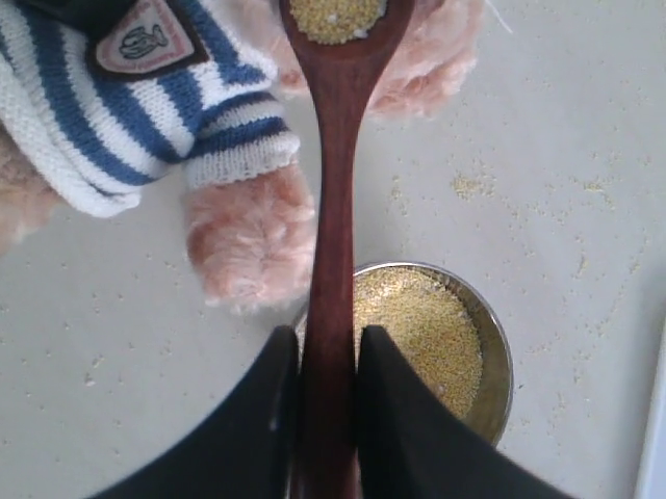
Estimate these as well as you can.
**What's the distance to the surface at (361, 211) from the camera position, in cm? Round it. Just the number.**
36

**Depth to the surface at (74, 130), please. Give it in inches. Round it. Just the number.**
6

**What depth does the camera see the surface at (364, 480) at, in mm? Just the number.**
98

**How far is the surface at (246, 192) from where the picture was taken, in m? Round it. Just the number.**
0.18

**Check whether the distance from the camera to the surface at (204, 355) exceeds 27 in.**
nope

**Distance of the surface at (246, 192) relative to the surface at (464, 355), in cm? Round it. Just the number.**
20

